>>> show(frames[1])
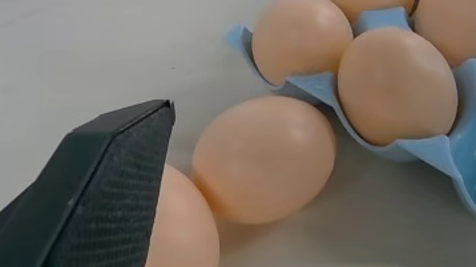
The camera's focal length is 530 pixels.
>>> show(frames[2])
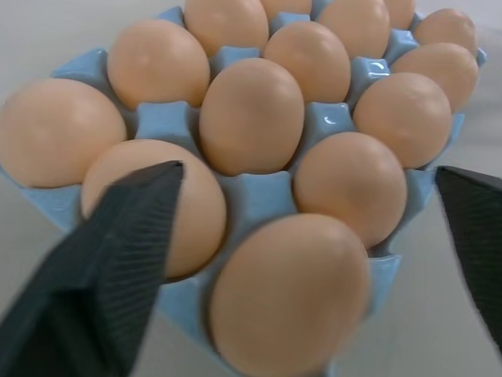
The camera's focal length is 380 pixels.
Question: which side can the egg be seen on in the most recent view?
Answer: Left.

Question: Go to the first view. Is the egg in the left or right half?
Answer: Right.

